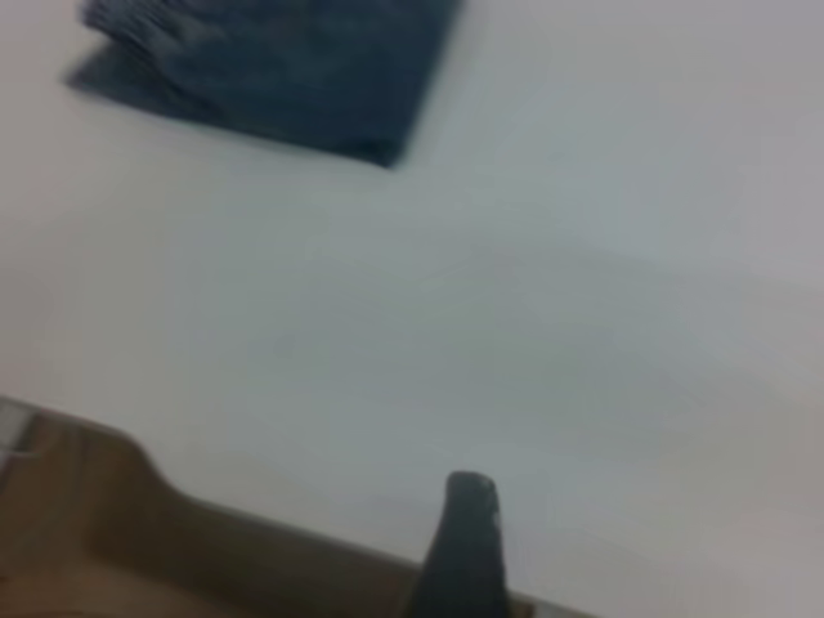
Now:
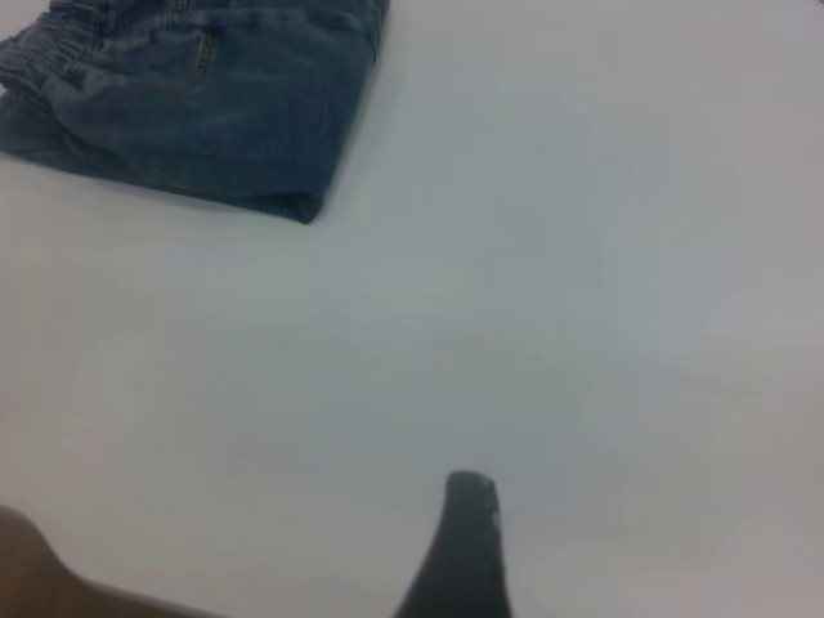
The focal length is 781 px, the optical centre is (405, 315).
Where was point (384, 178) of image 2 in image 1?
[463, 128]
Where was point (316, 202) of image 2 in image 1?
[395, 148]
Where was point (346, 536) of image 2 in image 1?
[422, 467]
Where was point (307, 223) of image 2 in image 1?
[386, 166]
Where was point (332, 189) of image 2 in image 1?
[413, 139]
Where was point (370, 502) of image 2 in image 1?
[443, 438]
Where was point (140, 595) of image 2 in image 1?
[239, 509]
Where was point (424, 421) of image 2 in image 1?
[495, 366]
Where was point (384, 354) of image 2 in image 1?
[459, 301]
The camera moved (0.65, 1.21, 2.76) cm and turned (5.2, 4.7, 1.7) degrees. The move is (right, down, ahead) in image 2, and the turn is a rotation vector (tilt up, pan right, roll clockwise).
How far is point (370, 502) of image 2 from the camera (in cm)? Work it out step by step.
Match in image 1: (443, 438)
Lens distortion: small
With the camera's turn undone = (443, 438) rotated by (-5.2, -4.7, -1.7) degrees = (384, 512)
Shift in x = 384 - 370 = 14 px
Pixels from centre = 384 - 405 = -21 px
Depth = (focal length * move right - pixels from centre * move ahead) / shift = (781 * 0.65 - (-21) * 2.76) / 14 = (507.65 - (-57.96)) / 14 = 565.61 / 14 = 40.4 cm
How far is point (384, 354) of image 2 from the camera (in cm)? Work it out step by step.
Match in image 1: (459, 301)
Lens distortion: small
With the camera's turn undone = (459, 301) rotated by (-5.2, -4.7, -1.7) degrees = (395, 371)
Shift in y = 371 - 354 = 17 px
Pixels from centre = 371 - 315 = 56 px
Depth = (focal length * move down - pixels from centre * move ahead) / shift = (781 * 1.21 - 56 * 2.76) / 17 = (945.01 - 154.56) / 17 = 790.45 / 17 = 46.5 cm
